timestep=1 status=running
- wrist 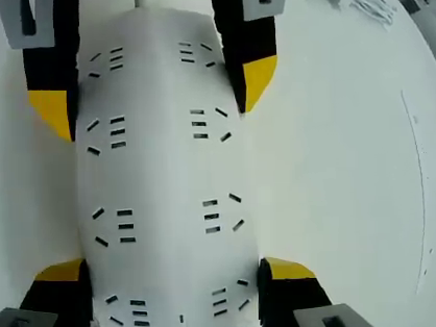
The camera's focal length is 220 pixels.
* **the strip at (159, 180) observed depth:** 4 inches
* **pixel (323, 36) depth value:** 7 inches
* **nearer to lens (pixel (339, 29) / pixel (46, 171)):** pixel (46, 171)
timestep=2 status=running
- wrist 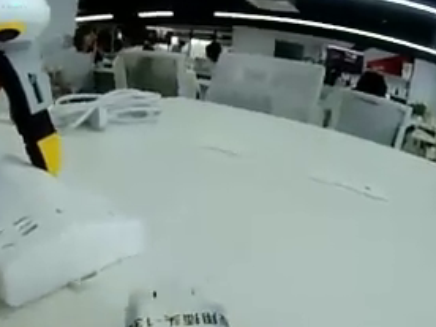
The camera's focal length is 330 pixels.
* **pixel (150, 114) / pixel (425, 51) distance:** 207 inches
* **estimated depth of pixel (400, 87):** 181 inches
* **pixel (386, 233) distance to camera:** 11 inches
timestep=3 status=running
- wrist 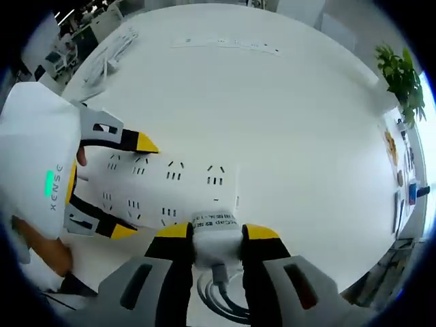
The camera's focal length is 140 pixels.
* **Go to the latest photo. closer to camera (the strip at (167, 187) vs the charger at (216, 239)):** the charger
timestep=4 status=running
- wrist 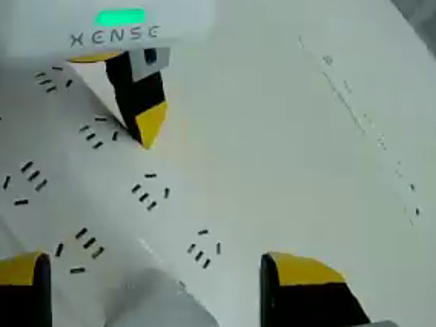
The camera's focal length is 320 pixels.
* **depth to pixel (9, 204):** 6 inches
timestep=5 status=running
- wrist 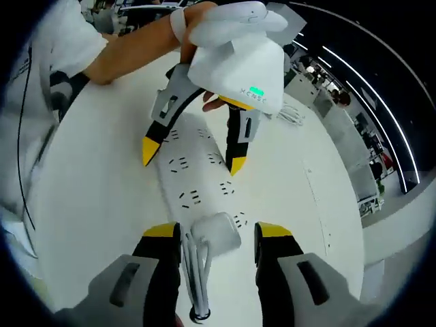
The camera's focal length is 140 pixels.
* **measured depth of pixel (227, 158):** 8 inches
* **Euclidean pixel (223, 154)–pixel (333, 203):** 17 inches
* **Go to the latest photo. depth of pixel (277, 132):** 15 inches
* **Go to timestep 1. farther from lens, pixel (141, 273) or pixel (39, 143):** pixel (39, 143)
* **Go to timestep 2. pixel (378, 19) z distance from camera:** 175 inches
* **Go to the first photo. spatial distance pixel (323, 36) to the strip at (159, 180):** 9 inches
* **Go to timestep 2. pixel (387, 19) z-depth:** 172 inches
